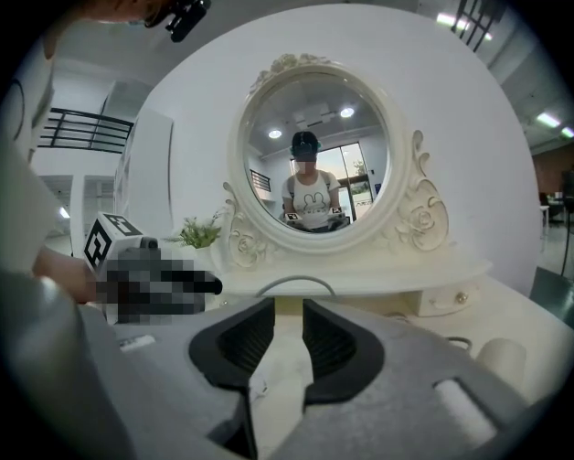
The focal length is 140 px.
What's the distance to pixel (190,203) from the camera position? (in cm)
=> 58.5 centimeters
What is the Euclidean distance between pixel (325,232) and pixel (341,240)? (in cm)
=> 5.5 centimeters
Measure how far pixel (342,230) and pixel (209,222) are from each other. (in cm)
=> 45.2 centimeters
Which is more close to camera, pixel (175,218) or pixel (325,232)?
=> pixel (325,232)
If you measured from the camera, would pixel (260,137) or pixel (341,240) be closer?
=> pixel (341,240)
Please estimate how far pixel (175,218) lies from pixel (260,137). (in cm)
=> 64.8 centimeters
